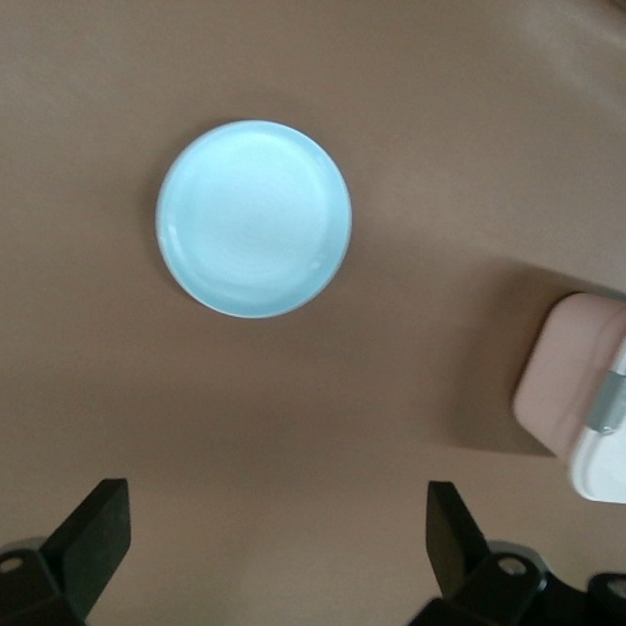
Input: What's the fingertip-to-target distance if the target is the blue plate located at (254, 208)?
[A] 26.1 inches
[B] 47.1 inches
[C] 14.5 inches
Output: C
